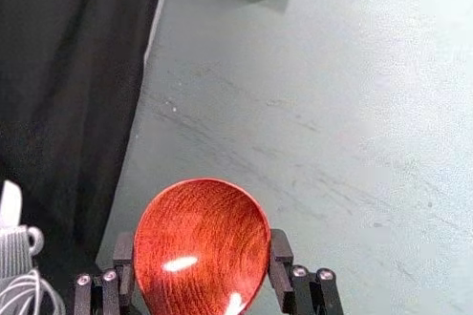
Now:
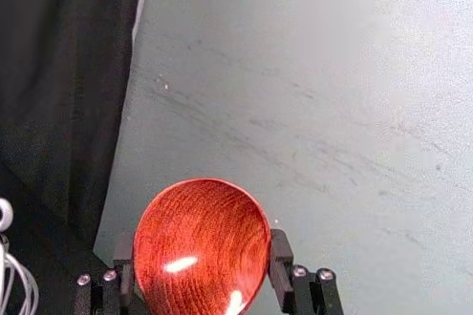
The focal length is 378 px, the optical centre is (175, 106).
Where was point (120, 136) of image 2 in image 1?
[128, 154]
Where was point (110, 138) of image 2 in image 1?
[118, 155]
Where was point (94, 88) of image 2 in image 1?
[105, 106]
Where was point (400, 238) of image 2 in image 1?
[392, 269]
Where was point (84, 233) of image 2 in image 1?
[87, 245]
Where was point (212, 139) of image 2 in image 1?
[216, 163]
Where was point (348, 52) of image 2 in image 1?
[349, 90]
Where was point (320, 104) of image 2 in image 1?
[321, 137]
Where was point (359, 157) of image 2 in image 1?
[356, 189]
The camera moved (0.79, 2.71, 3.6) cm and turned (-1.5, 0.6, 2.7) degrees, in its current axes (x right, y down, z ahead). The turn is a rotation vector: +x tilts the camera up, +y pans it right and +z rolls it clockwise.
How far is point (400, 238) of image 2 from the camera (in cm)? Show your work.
In image 1: (392, 269)
Lens distortion: small
Corrected for the turn = (392, 269) rotated by (1.5, -0.6, -2.7) degrees = (392, 246)
Parallax in x = 392 − 400 = -8 px, too small to triangulate
Estimated depth ≈ 55.2 cm
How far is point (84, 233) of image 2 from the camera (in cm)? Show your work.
In image 1: (87, 245)
Lens distortion: small
Corrected for the turn = (87, 245) rotated by (1.5, -0.6, -2.7) degrees = (90, 238)
Parallax in x = 90 − 84 = 6 px, too small to triangulate
Estimated depth ≈ 98.1 cm
